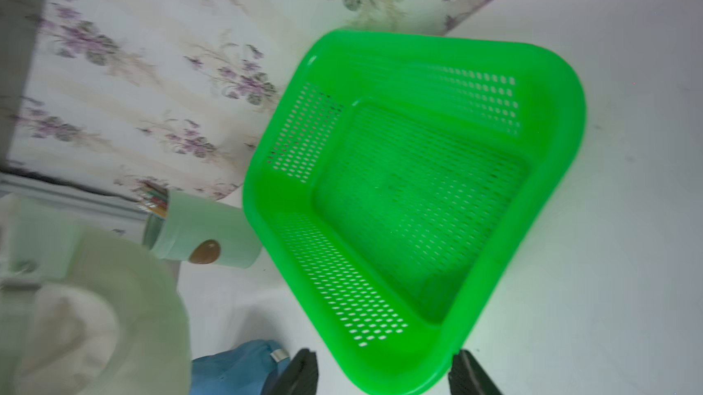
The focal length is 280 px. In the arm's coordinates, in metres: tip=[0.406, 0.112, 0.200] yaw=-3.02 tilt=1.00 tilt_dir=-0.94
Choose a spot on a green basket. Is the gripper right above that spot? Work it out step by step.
Green basket: pixel (417, 150)
Where the gripper would land: (513, 338)
Error right in the image ≈ -0.081 m
Error up in the image ≈ 0.202 m
Image right, in the arm's axes = (cos(yaw), sin(yaw)) = (cos(-3.02), sin(-3.02)) = (-0.993, -0.121)
Image up, in the arm's axes = (-sin(yaw), cos(yaw)) = (0.121, -0.993)
Move = error right * image right + error up * image up = -0.081 * (-0.993, -0.121) + 0.202 * (0.121, -0.993) = (0.105, -0.191) m
New position = tip + move = (0.406, 0.112) + (0.105, -0.191) = (0.511, -0.079) m
Length of the move = sqrt(0.105^2 + (-0.191)^2) = 0.218 m
Lined up (within 0.02 m)? 0.218 >= 0.02, so no
